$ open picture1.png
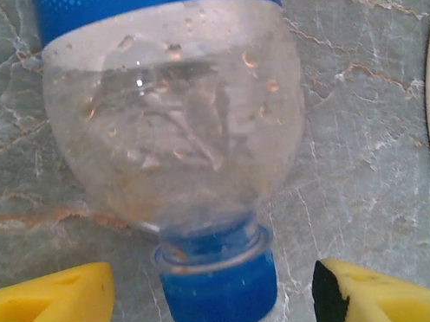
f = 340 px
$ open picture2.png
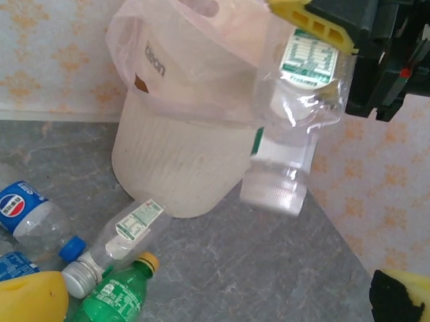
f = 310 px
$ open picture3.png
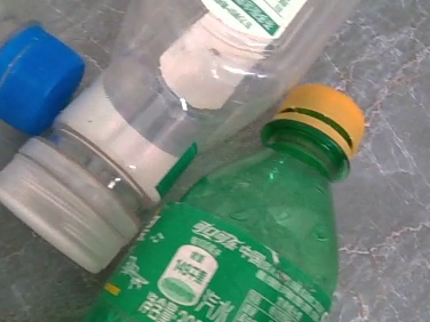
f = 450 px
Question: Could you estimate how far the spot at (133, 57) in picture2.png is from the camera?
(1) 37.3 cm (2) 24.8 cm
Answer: 1

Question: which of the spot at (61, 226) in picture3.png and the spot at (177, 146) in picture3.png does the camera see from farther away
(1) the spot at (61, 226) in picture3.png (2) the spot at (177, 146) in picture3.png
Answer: 2

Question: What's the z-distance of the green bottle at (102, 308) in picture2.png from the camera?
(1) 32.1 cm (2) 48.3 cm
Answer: 1

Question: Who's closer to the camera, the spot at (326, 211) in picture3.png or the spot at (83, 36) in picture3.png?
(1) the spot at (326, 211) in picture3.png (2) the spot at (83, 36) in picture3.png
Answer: 1

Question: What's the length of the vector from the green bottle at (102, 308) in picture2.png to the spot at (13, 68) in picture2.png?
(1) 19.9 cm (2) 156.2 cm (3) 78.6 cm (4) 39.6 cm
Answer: 4

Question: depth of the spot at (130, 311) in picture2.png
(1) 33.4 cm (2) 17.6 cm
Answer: 1

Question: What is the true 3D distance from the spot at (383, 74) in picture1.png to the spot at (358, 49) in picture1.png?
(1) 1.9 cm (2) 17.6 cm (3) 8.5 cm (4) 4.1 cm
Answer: 1

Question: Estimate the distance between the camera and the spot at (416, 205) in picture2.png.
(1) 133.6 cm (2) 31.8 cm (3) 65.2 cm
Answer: 3

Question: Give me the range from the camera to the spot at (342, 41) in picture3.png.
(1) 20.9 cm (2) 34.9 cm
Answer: 1

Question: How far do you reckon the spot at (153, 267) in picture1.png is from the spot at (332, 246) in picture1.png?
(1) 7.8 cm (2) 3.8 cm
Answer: 1

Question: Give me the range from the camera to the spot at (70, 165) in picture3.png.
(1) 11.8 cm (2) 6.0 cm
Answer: 1

